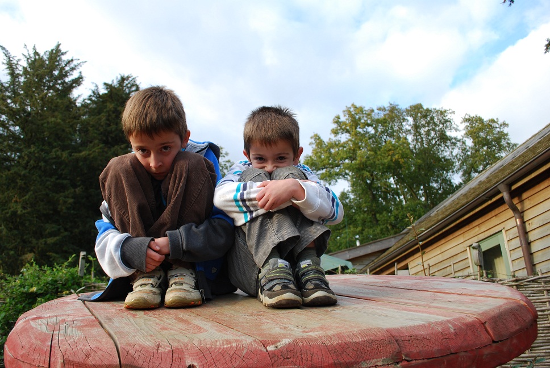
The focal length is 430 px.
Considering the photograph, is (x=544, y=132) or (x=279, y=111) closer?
(x=279, y=111)

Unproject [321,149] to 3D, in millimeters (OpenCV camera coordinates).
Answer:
(2921, -2178, 26734)

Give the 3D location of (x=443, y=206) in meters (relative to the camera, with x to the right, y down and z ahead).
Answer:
(5.02, 0.67, 12.77)

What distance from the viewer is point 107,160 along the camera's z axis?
19.7 meters

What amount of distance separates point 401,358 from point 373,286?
4.04 ft

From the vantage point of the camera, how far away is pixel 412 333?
884mm

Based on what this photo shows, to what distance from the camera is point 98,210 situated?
64.0ft

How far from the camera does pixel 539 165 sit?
5660mm

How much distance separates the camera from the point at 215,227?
1628mm

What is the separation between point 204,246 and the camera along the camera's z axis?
5.09 ft

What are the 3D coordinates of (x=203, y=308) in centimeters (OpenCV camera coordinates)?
(-24, 42, 146)

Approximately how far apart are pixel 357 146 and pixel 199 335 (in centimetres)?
2599

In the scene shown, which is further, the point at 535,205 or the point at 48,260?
the point at 48,260

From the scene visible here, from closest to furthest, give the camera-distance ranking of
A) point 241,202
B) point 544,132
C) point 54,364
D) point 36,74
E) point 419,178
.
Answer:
point 54,364 < point 241,202 < point 544,132 < point 36,74 < point 419,178

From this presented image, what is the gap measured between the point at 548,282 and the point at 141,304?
315cm

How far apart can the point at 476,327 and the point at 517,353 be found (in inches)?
6.7

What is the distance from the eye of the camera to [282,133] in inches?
73.7

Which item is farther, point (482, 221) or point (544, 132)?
point (544, 132)

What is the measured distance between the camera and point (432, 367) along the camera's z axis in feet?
2.81

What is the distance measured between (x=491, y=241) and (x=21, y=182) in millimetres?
18089

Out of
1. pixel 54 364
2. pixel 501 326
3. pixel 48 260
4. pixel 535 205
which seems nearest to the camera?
pixel 54 364

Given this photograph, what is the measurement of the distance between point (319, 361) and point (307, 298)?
592 millimetres

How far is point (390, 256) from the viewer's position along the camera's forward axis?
35.2 feet
